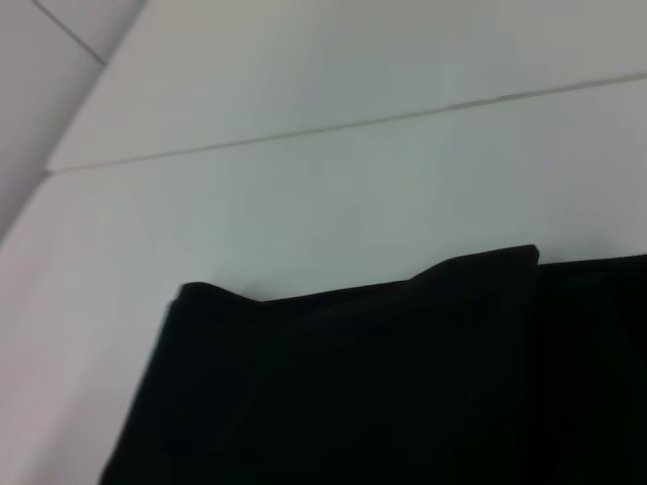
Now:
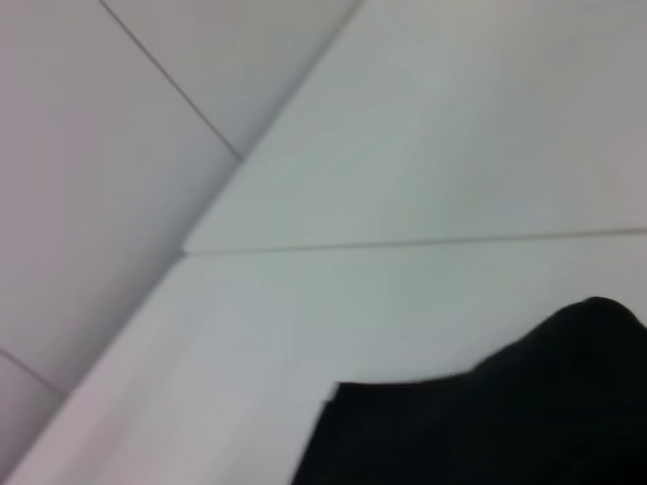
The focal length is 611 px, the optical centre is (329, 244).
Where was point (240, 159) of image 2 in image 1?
[103, 63]
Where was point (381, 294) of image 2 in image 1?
[243, 197]
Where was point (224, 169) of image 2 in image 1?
[85, 76]
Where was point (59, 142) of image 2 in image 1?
out of view
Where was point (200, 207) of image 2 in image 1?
[63, 121]
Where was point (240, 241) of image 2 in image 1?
[104, 155]
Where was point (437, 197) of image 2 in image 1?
[296, 92]
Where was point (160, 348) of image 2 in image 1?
[28, 274]
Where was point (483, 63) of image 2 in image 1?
out of view
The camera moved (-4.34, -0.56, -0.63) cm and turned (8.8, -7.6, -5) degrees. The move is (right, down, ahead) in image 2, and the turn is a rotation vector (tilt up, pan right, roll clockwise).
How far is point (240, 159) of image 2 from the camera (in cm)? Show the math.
In image 1: (103, 63)
Lens distortion: small
Without the rotation = (103, 63) rotated by (-8.8, 7.6, 5) degrees = (209, 152)
Shift in x = 209 − 240 = -31 px
Pixels from centre = 209 − 329 = -120 px
Depth = (focal length × move right − pixels from centre × move ahead) / shift = (611 × (-4.34) − (-120) × (-0.63)) / (-31) = (-2651.74 − 75.6) / (-31) = -2727.34 / (-31) = 88.0 cm
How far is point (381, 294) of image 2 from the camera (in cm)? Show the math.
In image 1: (243, 197)
Lens distortion: small
Without the rotation = (243, 197) rotated by (-8.8, 7.6, 5) degrees = (325, 287)
Shift in x = 325 − 381 = -56 px
Pixels from centre = 325 − 329 = -4 px
Depth = (focal length × move right − pixels from centre × move ahead) / shift = (611 × (-4.34) − (-4) × (-0.63)) / (-56) = (-2651.74 − 2.52) / (-56) = -2654.26 / (-56) = 47.4 cm
